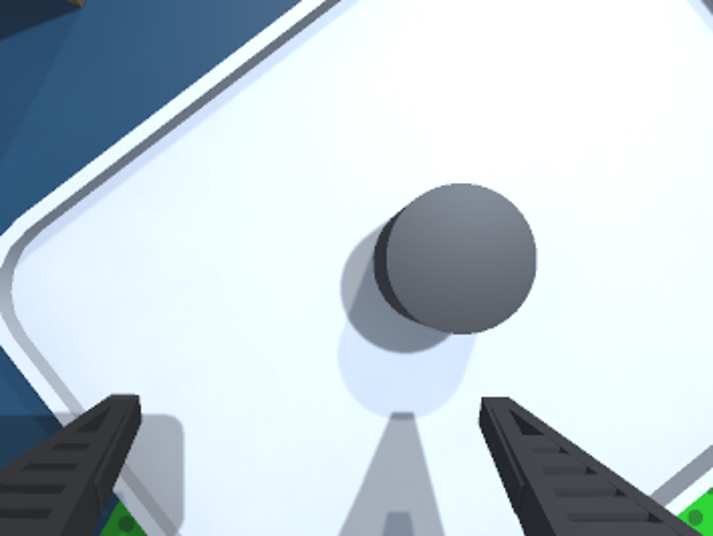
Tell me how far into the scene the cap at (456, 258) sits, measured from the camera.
5.6 inches

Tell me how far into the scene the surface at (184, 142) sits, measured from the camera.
6.5 inches

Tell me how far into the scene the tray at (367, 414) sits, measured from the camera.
6.6 inches

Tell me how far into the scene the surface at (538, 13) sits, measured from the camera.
6.9 inches

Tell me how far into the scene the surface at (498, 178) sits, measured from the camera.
6.8 inches

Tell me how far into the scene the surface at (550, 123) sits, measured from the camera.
6.8 inches

